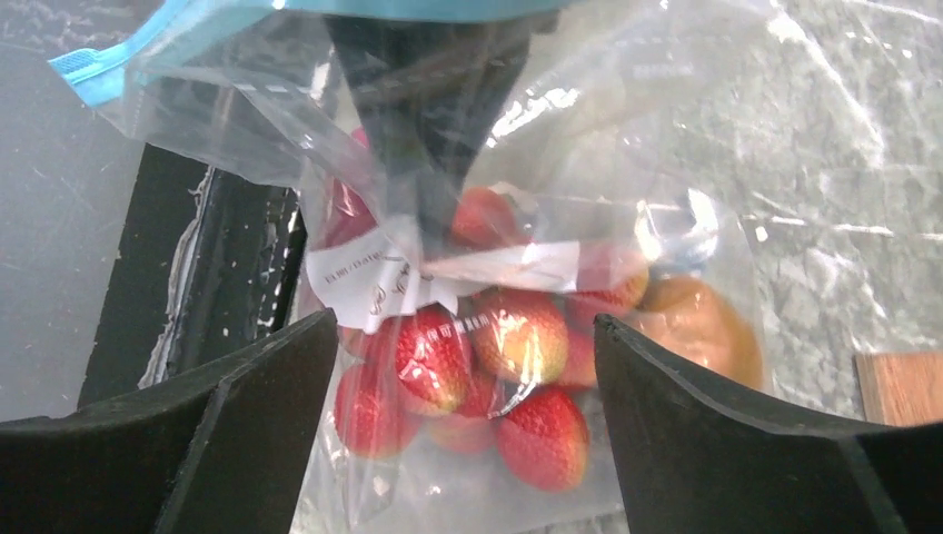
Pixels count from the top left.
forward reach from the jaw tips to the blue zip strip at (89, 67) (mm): 61
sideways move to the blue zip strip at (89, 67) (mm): 117 to the left
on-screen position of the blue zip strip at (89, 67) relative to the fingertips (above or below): above
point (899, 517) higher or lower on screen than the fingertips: lower
